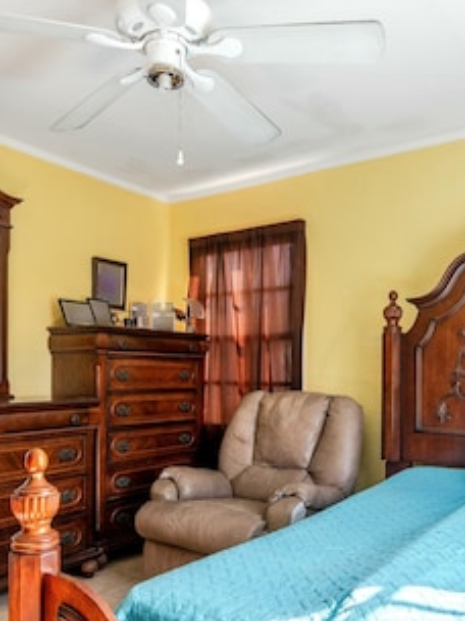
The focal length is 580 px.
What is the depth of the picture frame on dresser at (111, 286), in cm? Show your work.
Edge pixels: (110, 259), (110, 307)
True span ≈ 33.7 cm
Apparent span = 307 - 259 = 48 px
Depth = focal length · true span / apparent span = 580 · 33.7 / 48 = 407.2 cm
